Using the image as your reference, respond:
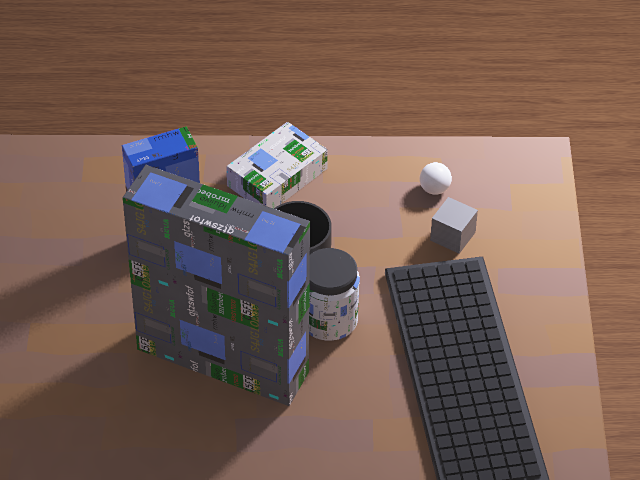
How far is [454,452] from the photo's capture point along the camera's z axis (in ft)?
7.723

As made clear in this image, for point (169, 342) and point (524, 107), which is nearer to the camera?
point (169, 342)

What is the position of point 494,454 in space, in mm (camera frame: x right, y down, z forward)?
(208, 256, 2351)

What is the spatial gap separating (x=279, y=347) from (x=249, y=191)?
347 millimetres

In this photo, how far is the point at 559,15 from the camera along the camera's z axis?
12.405ft

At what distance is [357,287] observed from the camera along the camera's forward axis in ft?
7.984

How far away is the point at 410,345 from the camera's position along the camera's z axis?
2.461m

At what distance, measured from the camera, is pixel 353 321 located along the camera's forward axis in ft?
8.110

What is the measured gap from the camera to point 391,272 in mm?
2540

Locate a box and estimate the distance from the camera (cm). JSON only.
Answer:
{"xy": [277, 166], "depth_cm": 262.6}

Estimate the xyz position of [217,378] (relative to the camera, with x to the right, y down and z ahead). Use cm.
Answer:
(-12.7, 17.1, 243.8)

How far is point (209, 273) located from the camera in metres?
2.289

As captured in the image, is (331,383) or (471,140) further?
(471,140)

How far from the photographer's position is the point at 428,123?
3.585 m

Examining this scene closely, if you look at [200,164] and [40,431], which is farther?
[200,164]

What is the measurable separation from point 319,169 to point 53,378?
479mm

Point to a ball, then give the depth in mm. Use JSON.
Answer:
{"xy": [435, 178], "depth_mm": 2618}

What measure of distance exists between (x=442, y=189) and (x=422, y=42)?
1.143 meters
